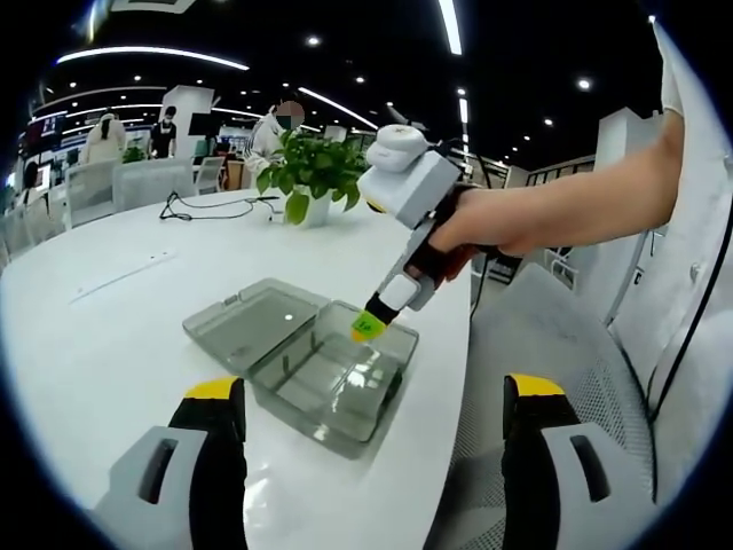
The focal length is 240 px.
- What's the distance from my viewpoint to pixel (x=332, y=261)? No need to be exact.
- 52 cm
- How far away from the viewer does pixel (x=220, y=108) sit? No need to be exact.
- 371 cm
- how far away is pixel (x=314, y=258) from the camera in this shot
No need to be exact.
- 52 cm
